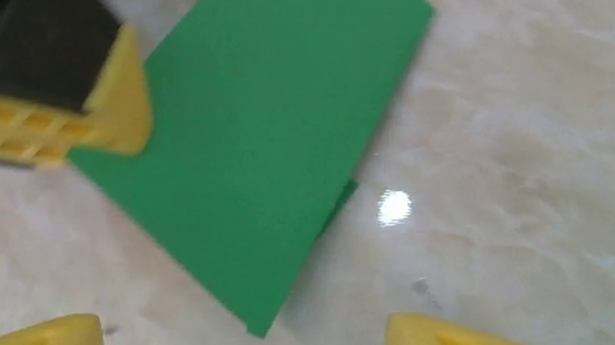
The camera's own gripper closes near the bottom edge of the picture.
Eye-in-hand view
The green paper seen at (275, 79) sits 249 millimeters from the camera.
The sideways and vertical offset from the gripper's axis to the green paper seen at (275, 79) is 15 millimeters right and 21 millimeters down.
